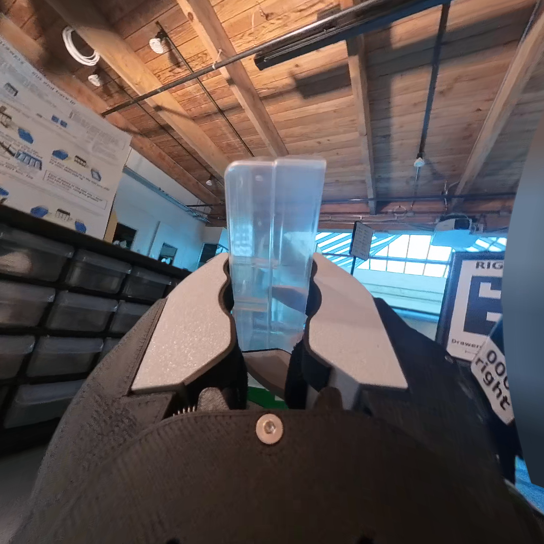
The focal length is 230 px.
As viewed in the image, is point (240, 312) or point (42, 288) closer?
point (240, 312)

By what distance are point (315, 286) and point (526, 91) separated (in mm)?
3522

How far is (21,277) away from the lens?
0.687ft

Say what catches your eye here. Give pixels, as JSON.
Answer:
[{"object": "clear plastic drawer", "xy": [272, 250]}]

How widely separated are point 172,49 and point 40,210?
3176 millimetres

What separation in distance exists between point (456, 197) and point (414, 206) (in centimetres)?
70.8

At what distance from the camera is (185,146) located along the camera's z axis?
412.6 centimetres

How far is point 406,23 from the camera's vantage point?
1886 mm

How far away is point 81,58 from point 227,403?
3.722 m

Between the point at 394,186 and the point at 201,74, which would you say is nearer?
the point at 201,74

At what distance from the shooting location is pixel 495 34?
1.820 meters

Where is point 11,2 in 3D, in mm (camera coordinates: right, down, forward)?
(-2804, -2895, 2453)

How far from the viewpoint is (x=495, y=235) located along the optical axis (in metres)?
3.472

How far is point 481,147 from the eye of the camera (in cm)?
255.6

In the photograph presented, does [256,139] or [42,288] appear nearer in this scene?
[42,288]

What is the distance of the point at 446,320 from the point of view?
577 millimetres

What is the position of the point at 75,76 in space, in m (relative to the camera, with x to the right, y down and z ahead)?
(-2.738, -2.718, 3.180)

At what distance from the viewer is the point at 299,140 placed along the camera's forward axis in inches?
132.94
